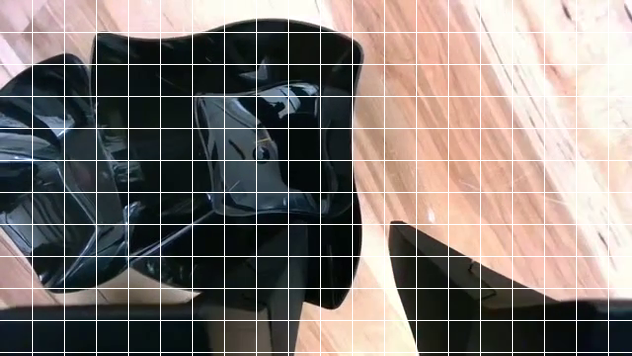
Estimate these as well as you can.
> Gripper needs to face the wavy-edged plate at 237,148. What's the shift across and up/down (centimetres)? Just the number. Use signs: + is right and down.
-4.6, -2.0
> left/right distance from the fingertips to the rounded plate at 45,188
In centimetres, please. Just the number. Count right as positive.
-13.9
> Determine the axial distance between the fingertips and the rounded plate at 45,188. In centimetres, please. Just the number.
4.0
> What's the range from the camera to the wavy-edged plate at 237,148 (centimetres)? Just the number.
13.3
